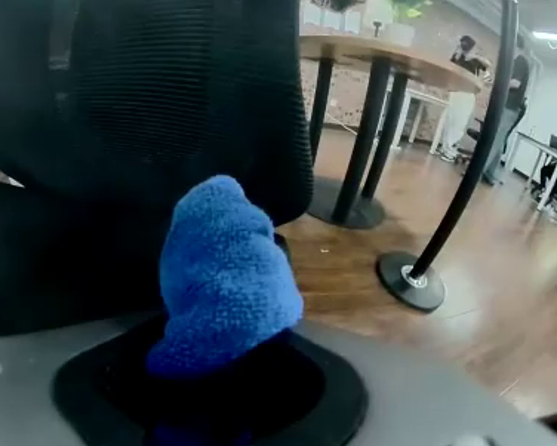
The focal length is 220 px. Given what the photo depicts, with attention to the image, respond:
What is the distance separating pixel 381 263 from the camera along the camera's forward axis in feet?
3.05

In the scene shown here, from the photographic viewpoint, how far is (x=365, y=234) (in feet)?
3.58

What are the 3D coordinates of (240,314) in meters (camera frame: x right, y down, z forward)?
(-0.015, 0.040, 0.095)

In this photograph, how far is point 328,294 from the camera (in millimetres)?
771

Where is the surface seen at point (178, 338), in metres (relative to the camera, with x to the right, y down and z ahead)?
(-0.044, 0.056, 0.093)

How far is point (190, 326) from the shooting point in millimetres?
94

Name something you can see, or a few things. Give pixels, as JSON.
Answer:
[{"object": "cloth", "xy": [224, 274]}, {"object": "mesh backrest", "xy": [151, 14]}]

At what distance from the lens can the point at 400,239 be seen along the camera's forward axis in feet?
3.68

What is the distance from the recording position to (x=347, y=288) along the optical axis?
809 mm

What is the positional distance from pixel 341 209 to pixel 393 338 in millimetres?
606

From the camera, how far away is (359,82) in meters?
2.71

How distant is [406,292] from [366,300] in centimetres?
17.6

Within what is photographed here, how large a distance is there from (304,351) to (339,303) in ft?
2.29

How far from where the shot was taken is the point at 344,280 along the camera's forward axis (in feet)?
2.74
